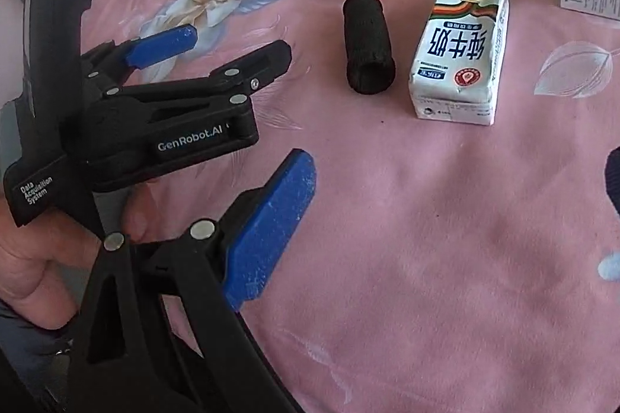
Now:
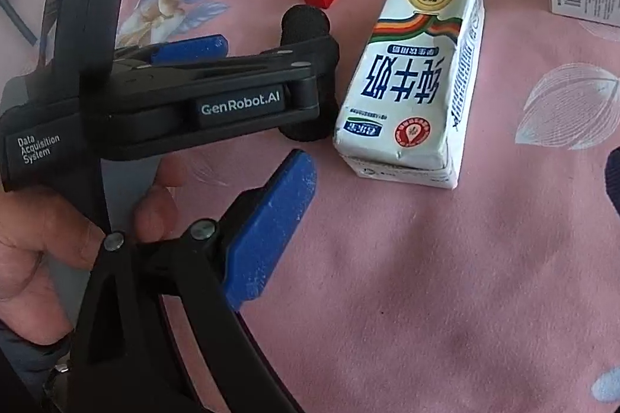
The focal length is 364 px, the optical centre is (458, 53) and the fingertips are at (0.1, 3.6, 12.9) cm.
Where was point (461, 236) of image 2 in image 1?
[497, 156]
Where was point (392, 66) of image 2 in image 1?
[448, 35]
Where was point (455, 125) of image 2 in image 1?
[493, 79]
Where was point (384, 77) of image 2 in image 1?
[443, 42]
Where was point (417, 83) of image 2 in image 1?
[467, 47]
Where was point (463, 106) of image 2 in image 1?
[496, 67]
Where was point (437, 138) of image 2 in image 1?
[485, 80]
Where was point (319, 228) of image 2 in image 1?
[387, 155]
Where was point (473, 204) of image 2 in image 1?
[505, 134]
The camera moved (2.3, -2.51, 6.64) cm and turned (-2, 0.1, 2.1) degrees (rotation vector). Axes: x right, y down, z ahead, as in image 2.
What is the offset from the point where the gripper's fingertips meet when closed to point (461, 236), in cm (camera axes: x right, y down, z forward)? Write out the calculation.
Same point in image 1: (497, 156)
Lens distortion: too large to triangulate
Depth ≈ 13.8 cm
Right of the camera ≈ 0.1 cm
Down from the camera ≈ 7.6 cm
Offset = (right, down, depth) − fingertips = (0.1, 7.6, 13.8) − (0.1, 3.6, 12.9) = (0.0, 4.0, 0.9) cm
Would closing now pinch that exact spot? no
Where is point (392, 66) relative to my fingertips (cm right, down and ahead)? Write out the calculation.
Same point in image 1: (448, 35)
Lens distortion: small
Corrected for the turn = (448, 35) rotated by (2, -0.1, -2.1) degrees = (446, 23)
Parallax in x = 446 − 392 = 54 px
Pixels from centre = 446 − 458 = -12 px
Depth = (focal length × move right − pixels from centre × move ahead) / parallax = (364 × 2.3 − (-12) × 6.64) / 54 = (837.2 − (-79.68)) / 54 = 916.88 / 54 = 17.0 cm
Right of the camera = (x − centre x) × depth / focal length = (392 − 458) × 17.0 / 364 = -3.1 cm
Down from the camera = (y − centre y) × depth / focal length = (66 − 53) × 17.0 / 364 = 0.6 cm
Offset = (right, down, depth) − fingertips = (-3.1, 0.6, 17.0) − (0.1, 3.6, 12.9) = (-3.2, -3.0, 4.1) cm
Would closing now pinch that exact spot? no
